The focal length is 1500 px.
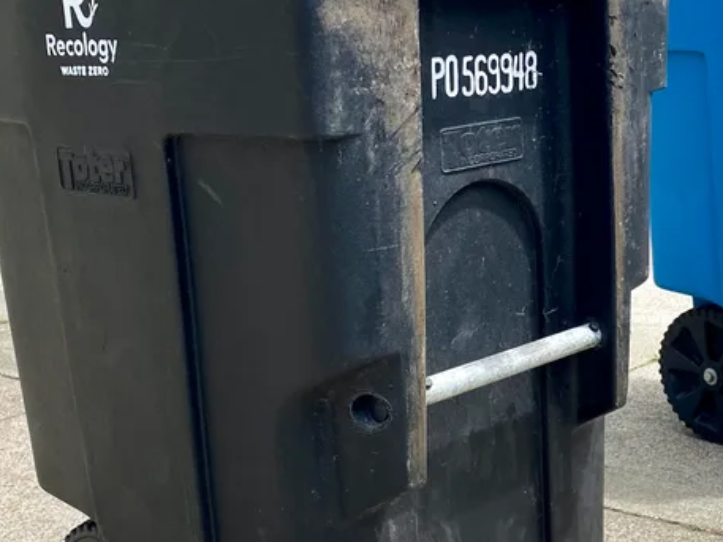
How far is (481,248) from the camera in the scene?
7.97ft

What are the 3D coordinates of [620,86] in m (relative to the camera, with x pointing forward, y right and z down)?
(2.46, 0.43, -0.31)

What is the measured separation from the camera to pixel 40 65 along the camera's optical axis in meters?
2.49

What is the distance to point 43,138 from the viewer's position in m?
2.53

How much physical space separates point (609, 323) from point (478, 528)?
1.37 ft

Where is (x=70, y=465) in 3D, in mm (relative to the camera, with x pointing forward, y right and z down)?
(2758, -513, 347)

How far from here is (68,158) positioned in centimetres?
248

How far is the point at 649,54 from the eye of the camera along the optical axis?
251 centimetres

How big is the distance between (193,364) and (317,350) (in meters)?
0.27

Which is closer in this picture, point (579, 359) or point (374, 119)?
point (374, 119)

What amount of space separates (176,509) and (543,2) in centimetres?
101

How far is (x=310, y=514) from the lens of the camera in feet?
7.43

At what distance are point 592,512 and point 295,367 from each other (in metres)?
0.80

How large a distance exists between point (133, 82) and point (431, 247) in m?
0.51

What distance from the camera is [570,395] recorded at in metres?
2.60

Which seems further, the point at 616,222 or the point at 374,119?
the point at 616,222

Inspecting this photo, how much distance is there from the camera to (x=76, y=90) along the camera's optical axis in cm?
241

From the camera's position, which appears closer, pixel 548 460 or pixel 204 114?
pixel 204 114

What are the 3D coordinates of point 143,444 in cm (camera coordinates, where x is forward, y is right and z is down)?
(249, -35, 28)

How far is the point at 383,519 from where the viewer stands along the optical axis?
2.34 meters

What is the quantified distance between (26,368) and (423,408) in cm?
94
